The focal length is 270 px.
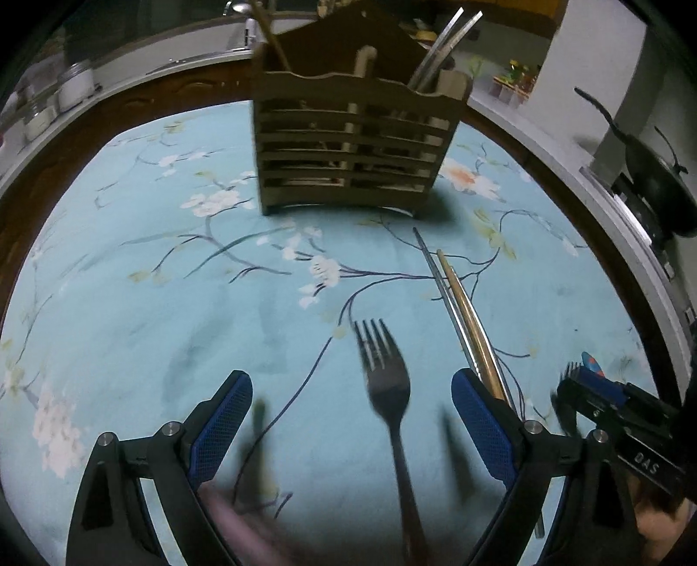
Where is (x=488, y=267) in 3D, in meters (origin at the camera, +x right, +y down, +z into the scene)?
(0.128, -0.031, 0.233)

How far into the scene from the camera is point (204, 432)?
0.068 meters

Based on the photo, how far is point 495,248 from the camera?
25.0 centimetres

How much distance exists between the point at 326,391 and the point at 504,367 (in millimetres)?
132

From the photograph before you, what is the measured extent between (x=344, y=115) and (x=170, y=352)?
204 mm

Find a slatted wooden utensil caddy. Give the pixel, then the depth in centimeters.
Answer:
[355,144], 18.9 centimeters

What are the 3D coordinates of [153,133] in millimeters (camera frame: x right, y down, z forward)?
(-345, -290, 308)

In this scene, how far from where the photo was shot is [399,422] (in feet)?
0.489

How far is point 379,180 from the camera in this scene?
223 mm

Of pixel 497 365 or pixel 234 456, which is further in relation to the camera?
pixel 497 365

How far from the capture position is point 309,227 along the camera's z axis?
22.3 cm

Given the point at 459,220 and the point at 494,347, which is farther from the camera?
the point at 459,220

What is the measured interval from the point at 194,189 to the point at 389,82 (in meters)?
0.213

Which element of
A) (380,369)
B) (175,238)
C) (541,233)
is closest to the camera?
(380,369)

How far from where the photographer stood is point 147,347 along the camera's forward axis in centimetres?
14.3

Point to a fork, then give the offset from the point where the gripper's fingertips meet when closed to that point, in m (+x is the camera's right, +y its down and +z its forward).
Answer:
(388, 392), offset (0.022, 0.021, 0.028)

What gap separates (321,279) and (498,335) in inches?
5.71

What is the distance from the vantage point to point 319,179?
21.7 cm

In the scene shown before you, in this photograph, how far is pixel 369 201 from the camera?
238mm

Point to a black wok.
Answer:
(654,183)
